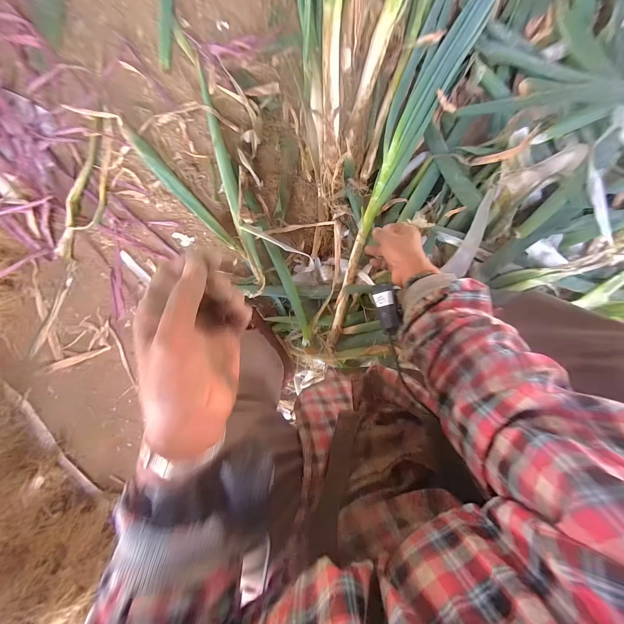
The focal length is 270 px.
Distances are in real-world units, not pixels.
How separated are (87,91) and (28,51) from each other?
0.476 ft

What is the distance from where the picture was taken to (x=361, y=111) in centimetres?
55.4

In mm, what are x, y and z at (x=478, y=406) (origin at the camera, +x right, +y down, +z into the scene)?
(135, 77, 220)

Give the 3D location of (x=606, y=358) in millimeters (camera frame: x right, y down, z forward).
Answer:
(313, 49, 288)

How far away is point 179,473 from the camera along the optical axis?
18.3 cm

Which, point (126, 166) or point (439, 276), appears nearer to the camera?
point (439, 276)

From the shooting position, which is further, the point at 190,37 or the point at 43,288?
the point at 43,288

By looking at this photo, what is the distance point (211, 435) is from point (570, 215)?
2.261ft

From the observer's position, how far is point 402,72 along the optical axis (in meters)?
0.55

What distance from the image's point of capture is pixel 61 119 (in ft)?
1.90

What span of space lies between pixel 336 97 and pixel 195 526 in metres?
0.67

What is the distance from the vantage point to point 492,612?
14.8 centimetres

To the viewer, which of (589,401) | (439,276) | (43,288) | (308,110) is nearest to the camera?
(589,401)

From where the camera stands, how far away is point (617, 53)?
0.52m

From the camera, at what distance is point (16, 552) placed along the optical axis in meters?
0.57

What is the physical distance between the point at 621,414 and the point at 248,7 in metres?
0.85

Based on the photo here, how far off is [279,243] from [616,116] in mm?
633

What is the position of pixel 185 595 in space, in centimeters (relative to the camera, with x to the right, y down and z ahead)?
(-8.9, 19.9, 19.0)

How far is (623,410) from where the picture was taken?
178mm

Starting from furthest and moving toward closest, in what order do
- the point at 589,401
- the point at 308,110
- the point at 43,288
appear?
the point at 43,288
the point at 308,110
the point at 589,401

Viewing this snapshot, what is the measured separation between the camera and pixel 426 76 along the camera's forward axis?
1.769 ft

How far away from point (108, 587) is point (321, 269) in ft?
1.76

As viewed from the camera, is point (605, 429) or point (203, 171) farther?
point (203, 171)
